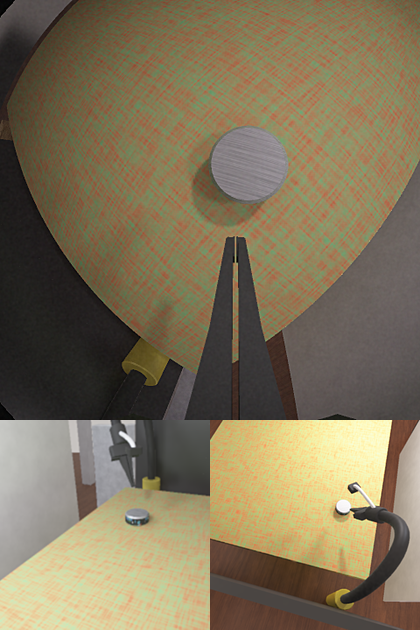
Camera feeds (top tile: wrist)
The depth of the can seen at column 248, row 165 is 188 millimetres.
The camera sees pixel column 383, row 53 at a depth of 145 millimetres.
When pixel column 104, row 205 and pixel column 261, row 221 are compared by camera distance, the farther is pixel column 104, row 205.
